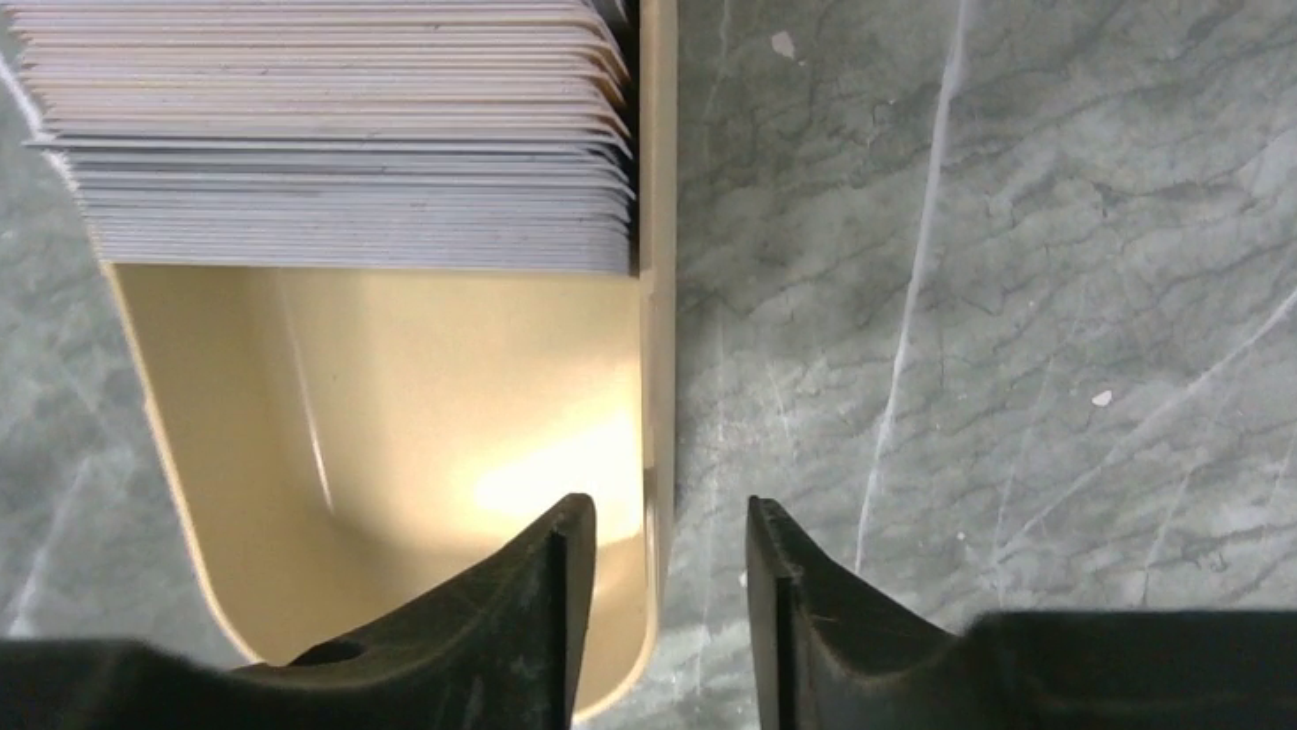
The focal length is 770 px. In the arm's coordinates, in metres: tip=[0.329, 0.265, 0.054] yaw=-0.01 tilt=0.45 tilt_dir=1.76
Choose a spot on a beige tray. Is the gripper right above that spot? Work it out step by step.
Beige tray: at (386, 405)
Where the gripper would land: (692, 429)
Gap right in the picture ≈ -0.079 m
Gap up in the picture ≈ 0.001 m
Picture right, in the arm's axes = (cos(yaw), sin(yaw)) = (cos(-0.01), sin(-0.01)) = (1.000, -0.010)
Picture up, in the arm's axes = (-sin(yaw), cos(yaw)) = (0.010, 1.000)
Move = gap right × picture right + gap up × picture up = -0.079 × (1.000, -0.010) + 0.001 × (0.010, 1.000) = (-0.079, 0.002) m
Target = tip + move = (0.329, 0.265) + (-0.079, 0.002) = (0.250, 0.267) m
Length of the move = √((-0.079)² + 0.002²) = 0.079 m
Lined up (within 0.02 m)? 0.079 ≥ 0.02, so no
